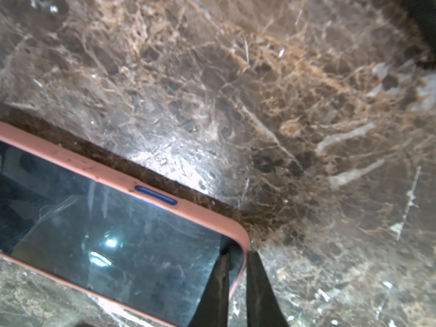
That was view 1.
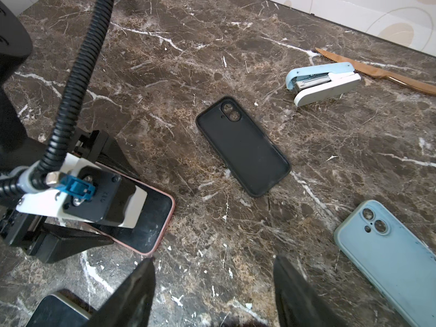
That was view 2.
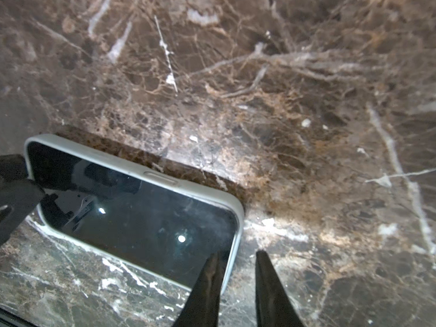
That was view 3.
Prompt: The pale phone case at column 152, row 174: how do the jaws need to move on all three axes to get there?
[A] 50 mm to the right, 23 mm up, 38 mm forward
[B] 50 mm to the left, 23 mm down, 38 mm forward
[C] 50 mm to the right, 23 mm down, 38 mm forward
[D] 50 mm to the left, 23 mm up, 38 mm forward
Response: D

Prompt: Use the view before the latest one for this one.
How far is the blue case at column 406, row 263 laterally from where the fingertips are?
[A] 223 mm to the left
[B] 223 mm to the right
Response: B

